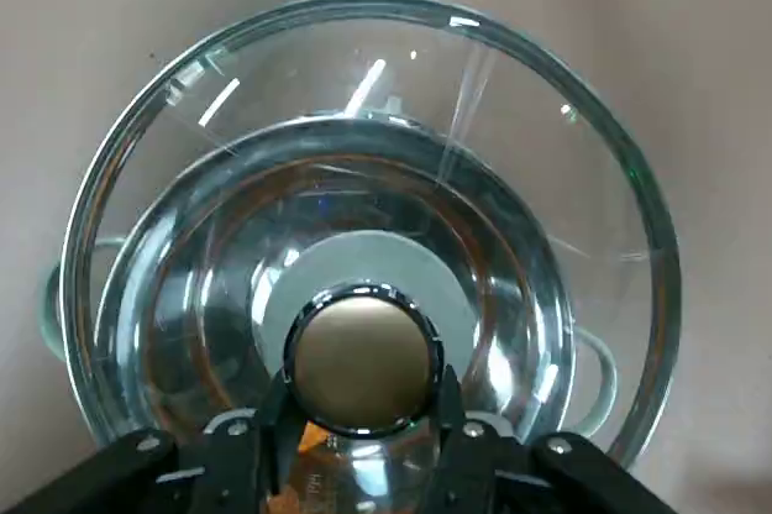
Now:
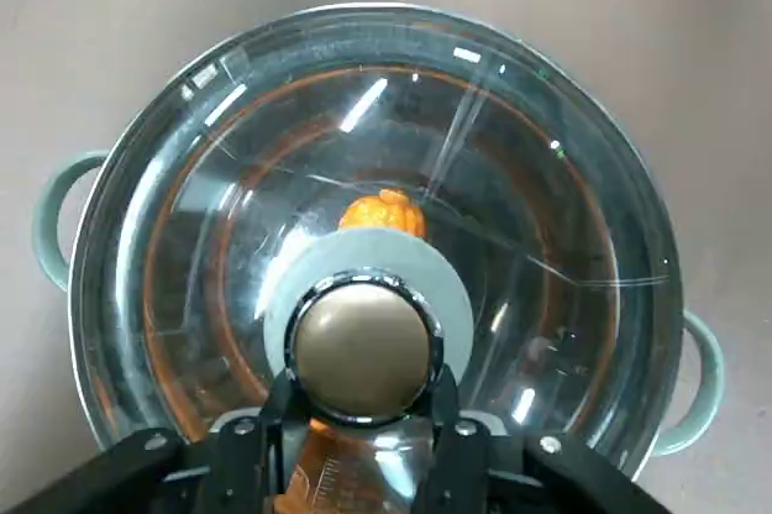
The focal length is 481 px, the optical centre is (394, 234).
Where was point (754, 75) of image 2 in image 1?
[636, 118]
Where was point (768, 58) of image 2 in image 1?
[646, 104]
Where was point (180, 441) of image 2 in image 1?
on the gripper
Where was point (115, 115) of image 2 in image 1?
[77, 177]
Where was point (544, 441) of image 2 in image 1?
on the gripper
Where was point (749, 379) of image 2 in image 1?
hidden
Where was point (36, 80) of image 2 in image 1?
out of view
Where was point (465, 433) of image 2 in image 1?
on the gripper
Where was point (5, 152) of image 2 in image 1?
out of view
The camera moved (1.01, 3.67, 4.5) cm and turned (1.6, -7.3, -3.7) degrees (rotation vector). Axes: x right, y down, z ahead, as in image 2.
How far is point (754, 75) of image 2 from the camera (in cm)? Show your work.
Match in image 1: (636, 118)
Lens distortion: small
With the camera's turn undone = (636, 118) rotated by (-1.6, 7.3, 3.7) degrees = (724, 143)
Disparity in y = 143 - 75 = 68 px
Pixels from centre = 143 - 234 = -91 px
Depth = (focal length * move down - pixels from centre * move ahead) / disparity = (481 * 3.67 - (-91) * 4.5) / 68 = (1765.27 - (-409.5)) / 68 = 2174.77 / 68 = 32.0 cm
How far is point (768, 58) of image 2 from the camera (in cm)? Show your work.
Match in image 1: (646, 104)
Lens distortion: small
With the camera's turn undone = (646, 104) rotated by (-1.6, 7.3, 3.7) degrees = (736, 128)
Disparity in y = 128 - 58 = 70 px
Pixels from centre = 128 - 234 = -106 px
Depth = (focal length * move down - pixels from centre * move ahead) / disparity = (481 * 3.67 - (-106) * 4.5) / 70 = (1765.27 - (-477)) / 70 = 2242.27 / 70 = 32.0 cm
